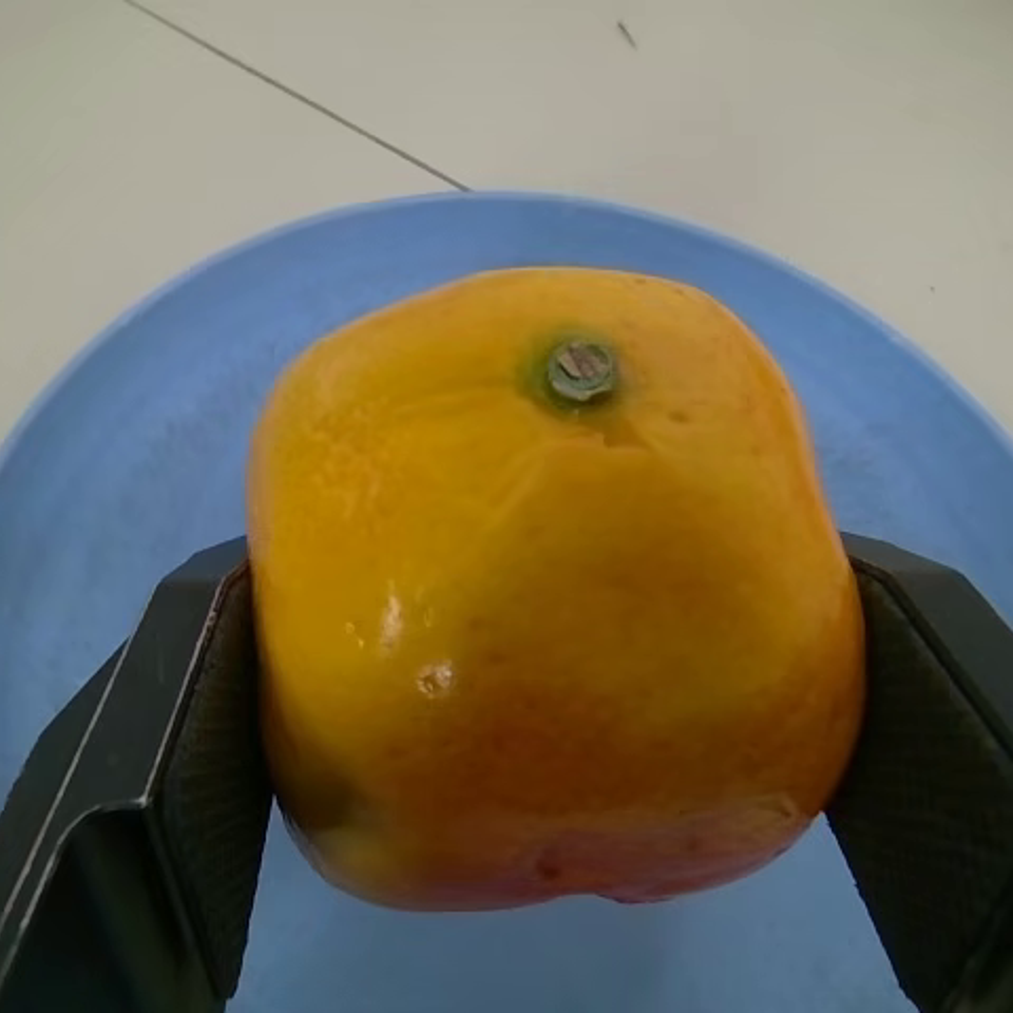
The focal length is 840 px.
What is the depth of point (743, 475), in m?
0.070
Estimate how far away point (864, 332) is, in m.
0.187
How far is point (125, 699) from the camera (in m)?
0.066
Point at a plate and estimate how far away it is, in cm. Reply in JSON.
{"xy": [117, 480], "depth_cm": 16.0}
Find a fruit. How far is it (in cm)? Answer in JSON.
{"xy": [562, 623], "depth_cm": 6.5}
